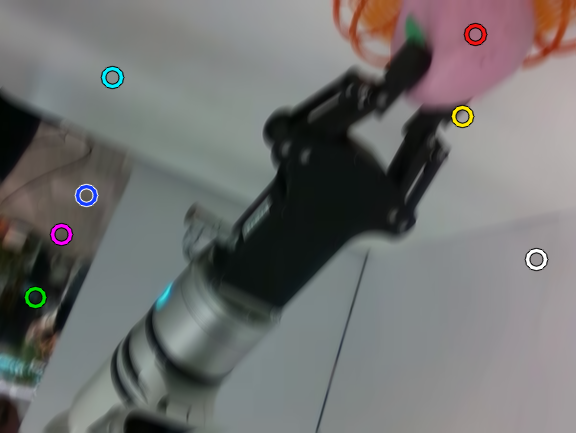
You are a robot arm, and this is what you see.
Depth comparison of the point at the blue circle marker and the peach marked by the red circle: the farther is the point at the blue circle marker.
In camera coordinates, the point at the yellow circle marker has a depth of 465 mm.
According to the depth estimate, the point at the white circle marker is 576 mm from the camera.
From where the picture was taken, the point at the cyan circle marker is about 605 mm away.
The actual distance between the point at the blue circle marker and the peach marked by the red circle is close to 3246 mm.
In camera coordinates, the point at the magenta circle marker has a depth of 4587 mm.
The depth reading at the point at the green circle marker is 4279 mm.
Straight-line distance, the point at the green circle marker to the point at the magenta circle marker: 549 mm.
